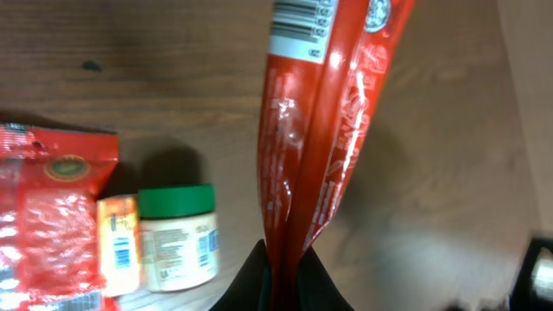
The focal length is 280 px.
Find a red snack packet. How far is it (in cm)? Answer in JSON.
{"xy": [334, 37], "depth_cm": 6.5}
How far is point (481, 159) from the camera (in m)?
0.551
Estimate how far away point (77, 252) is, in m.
0.216
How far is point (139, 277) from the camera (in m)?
0.222
